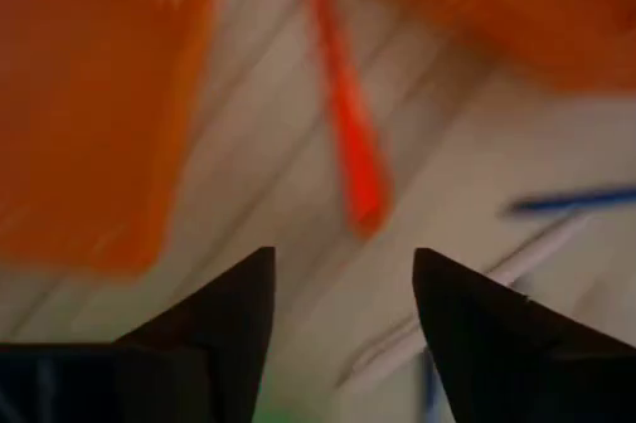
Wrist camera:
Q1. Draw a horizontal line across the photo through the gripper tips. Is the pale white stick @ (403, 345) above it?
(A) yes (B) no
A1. B

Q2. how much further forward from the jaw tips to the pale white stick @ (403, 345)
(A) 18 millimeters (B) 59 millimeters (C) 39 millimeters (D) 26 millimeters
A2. B

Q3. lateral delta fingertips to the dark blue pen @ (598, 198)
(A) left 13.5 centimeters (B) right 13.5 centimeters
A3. B

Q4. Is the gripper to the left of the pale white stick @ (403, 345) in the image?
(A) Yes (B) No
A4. A

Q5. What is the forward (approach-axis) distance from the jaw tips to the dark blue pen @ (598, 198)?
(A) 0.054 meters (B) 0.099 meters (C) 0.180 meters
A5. B

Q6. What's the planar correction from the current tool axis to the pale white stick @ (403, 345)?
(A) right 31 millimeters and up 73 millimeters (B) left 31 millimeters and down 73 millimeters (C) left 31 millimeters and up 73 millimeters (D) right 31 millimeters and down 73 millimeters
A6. D

